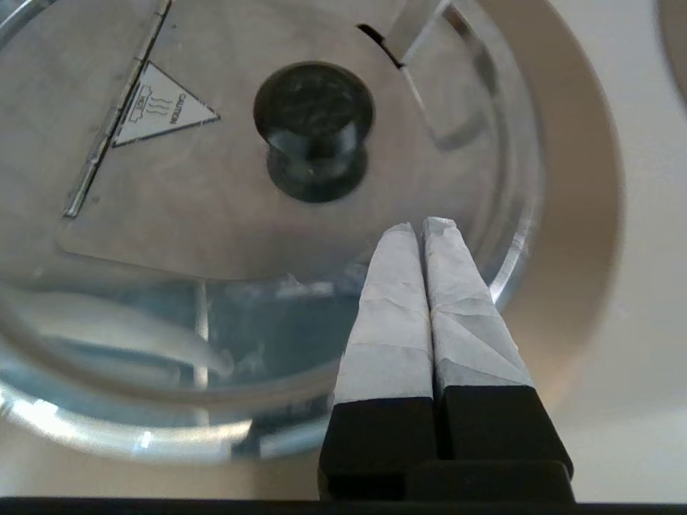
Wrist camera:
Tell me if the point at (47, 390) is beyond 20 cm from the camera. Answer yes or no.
no
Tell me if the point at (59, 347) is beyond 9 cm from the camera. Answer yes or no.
yes
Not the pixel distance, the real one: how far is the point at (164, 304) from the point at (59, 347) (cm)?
Approximately 3.5 cm.
